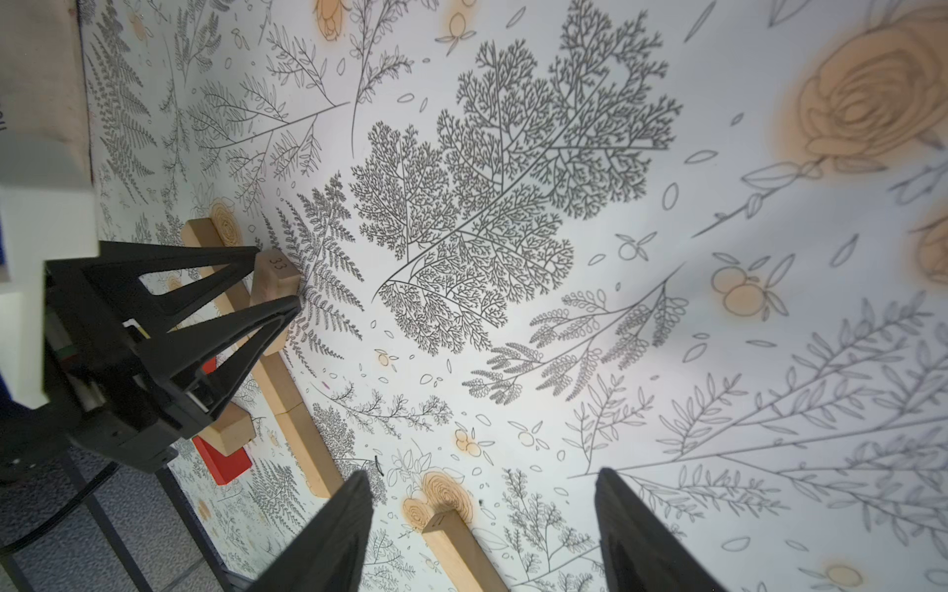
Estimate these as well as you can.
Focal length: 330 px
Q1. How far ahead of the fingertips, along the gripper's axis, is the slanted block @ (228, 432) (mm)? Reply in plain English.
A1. For the fingertips to be even with the slanted block @ (228, 432), the arm must advance 169 mm.

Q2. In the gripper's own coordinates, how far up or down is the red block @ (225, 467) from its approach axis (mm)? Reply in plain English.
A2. For the arm to point straight at the red block @ (225, 467), its up/down shift in the gripper's frame is 228 mm down.

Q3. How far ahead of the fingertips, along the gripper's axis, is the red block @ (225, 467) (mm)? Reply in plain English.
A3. For the fingertips to be even with the red block @ (225, 467), the arm must advance 182 mm.

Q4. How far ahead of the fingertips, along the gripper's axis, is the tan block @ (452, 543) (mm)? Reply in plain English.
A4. For the fingertips to be even with the tan block @ (452, 543), the arm must advance 55 mm.

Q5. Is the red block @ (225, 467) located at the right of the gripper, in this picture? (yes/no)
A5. no

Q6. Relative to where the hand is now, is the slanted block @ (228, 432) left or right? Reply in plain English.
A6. The slanted block @ (228, 432) lies to the gripper's left.

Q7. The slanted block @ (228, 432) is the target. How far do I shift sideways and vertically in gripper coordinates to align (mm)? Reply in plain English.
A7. The in-plane displacement from the gripper axis to the slanted block @ (228, 432) amounts to 245 mm to the left and 165 mm down.

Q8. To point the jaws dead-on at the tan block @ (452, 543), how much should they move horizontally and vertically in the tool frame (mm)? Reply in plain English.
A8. The sideways and vertical offset from the gripper's axis to the tan block @ (452, 543) is 17 mm to the left and 126 mm down.

